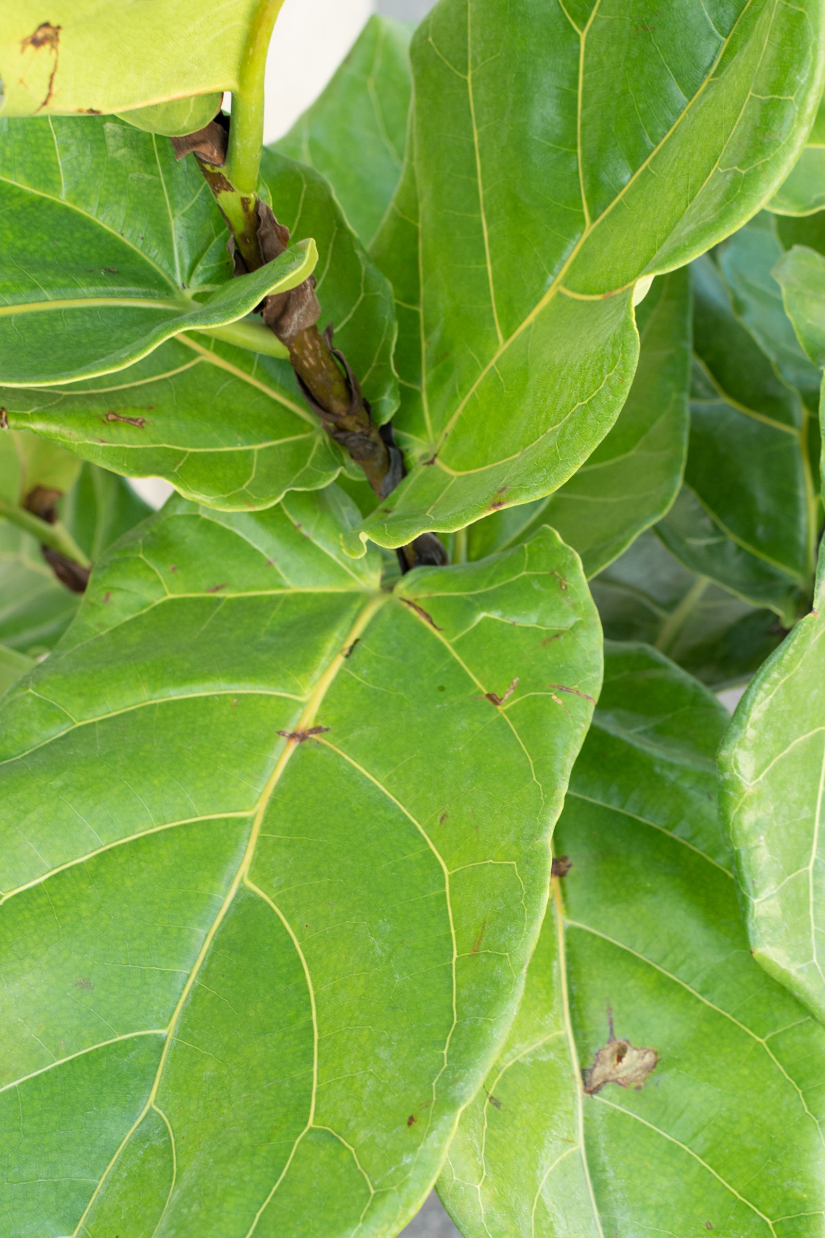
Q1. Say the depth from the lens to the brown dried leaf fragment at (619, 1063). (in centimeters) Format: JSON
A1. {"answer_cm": 44.0}

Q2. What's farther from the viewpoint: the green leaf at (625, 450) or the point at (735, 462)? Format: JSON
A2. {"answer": "point at (735, 462)"}

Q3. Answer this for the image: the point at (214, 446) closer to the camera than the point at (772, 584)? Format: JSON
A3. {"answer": true}

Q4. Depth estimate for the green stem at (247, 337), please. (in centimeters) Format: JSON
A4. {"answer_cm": 42.1}

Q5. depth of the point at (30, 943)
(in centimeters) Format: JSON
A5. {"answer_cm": 40.2}

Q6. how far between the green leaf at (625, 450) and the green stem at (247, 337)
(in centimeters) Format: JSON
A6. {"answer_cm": 19.2}

